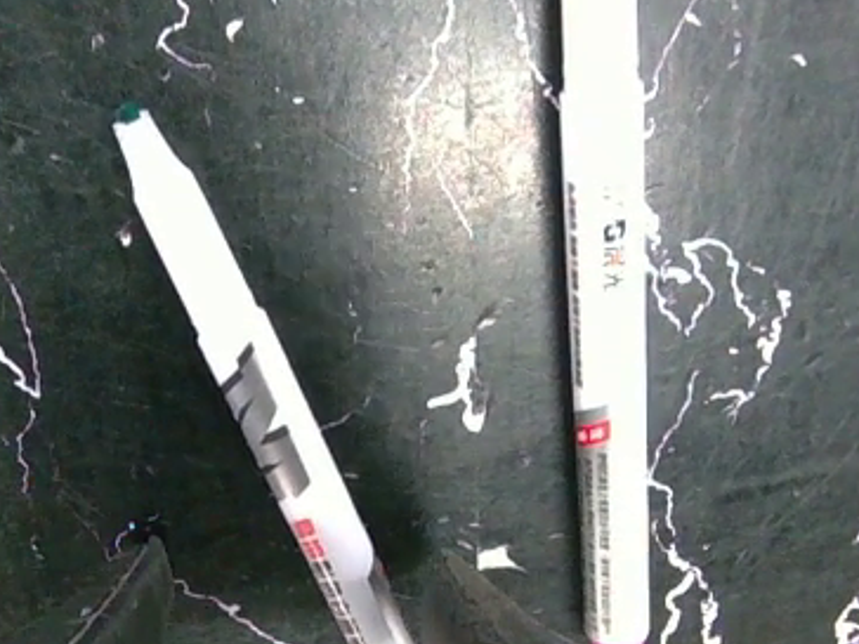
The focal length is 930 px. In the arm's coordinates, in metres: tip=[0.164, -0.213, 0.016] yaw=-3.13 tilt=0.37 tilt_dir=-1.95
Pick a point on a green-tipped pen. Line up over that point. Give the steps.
Green-tipped pen: at (272, 439)
Going straight down, the gripper lands at: (288, 553)
Error right in the image ~ -0.004 m
Error up in the image ~ 0.027 m
Image right, in the arm's axes = (cos(yaw), sin(yaw)) = (cos(-3.13), sin(-3.13)) = (-1.000, -0.012)
Image up, in the arm's axes = (-sin(yaw), cos(yaw)) = (0.012, -1.000)
Move = error right * image right + error up * image up = -0.004 * (-1.000, -0.012) + 0.027 * (0.012, -1.000) = (0.004, -0.027) m
New position = tip + move = (0.164, -0.213) + (0.004, -0.027) = (0.168, -0.240) m
Length of the move = sqrt(0.004**2 + (-0.027)**2) = 0.027 m
Lined up before moving (within 0.02 m)? 0.027 >= 0.02, so no
